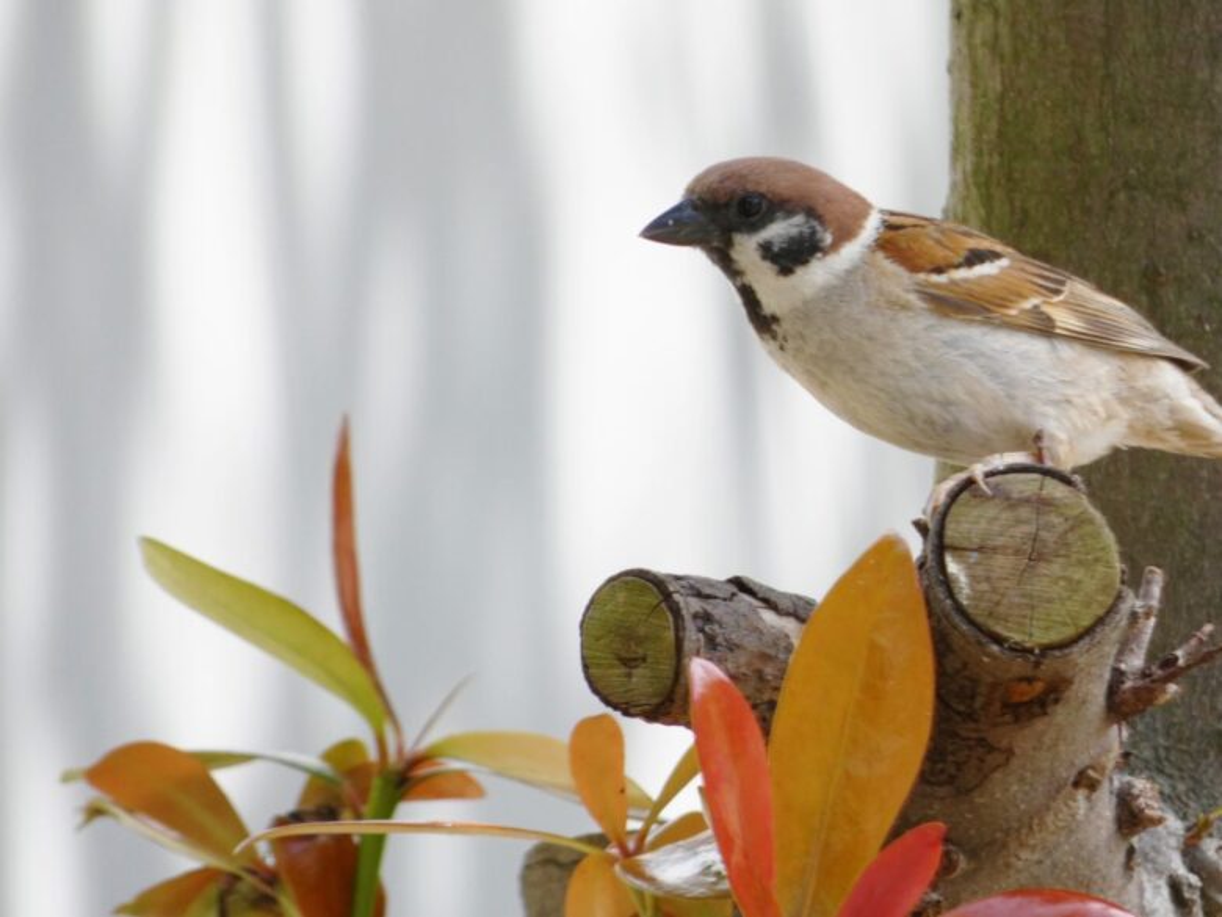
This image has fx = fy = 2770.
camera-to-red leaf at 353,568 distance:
42.9 cm
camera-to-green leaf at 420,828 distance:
34.7 cm
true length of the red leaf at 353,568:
5.0 cm
